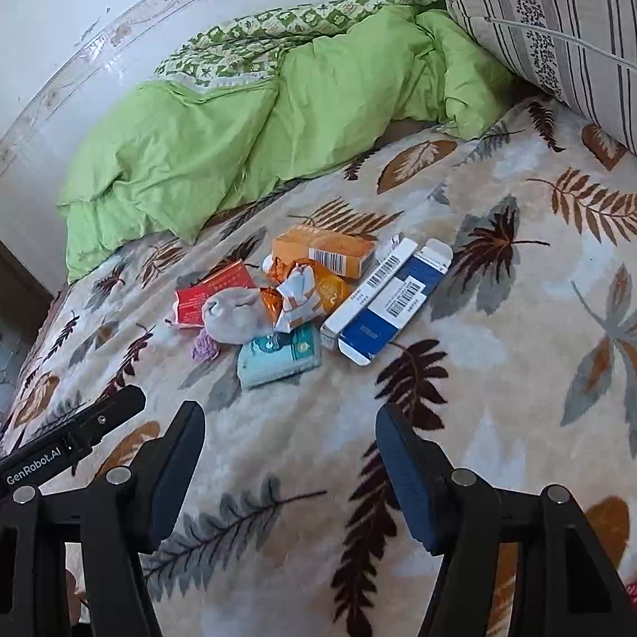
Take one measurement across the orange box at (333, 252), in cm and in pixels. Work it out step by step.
Physical size ~ 10.7 cm
Edge pixels: (274, 239), (371, 261)
Size in pixels = sqrt((371 - 274)**2 + (261 - 239)**2) = 99 px
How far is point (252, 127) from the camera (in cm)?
55.1
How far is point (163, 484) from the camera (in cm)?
7.6
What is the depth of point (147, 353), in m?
0.417
